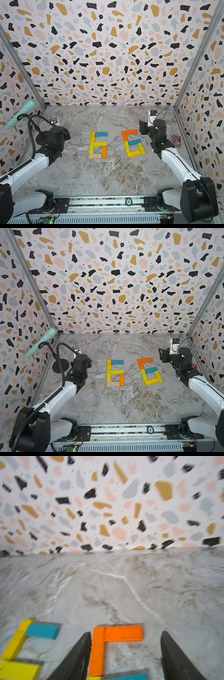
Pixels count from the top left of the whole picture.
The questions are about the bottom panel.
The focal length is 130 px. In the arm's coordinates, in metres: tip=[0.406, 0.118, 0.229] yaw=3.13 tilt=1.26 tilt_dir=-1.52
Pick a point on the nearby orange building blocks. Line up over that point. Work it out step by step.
Nearby orange building blocks: at (96, 649)
Where the gripper would land: (147, 678)
Offset right in the picture ≈ -0.107 m
Offset up in the picture ≈ 0.046 m
Picture right, in the arm's axes = (cos(yaw), sin(yaw)) = (cos(3.13), sin(3.13)) = (-1.000, 0.012)
Picture up, in the arm's axes = (-sin(yaw), cos(yaw)) = (-0.012, -1.000)
Move = offset right × picture right + offset up × picture up = -0.107 × (-1.000, 0.012) + 0.046 × (-0.012, -1.000) = (0.106, -0.047) m
Target = tip + move = (0.406, 0.118) + (0.106, -0.047) = (0.512, 0.071) m
Length of the move = √(0.106² + (-0.047)²) = 0.116 m
Lined up before moving (within 0.02 m)? 0.116 ≥ 0.02, so no
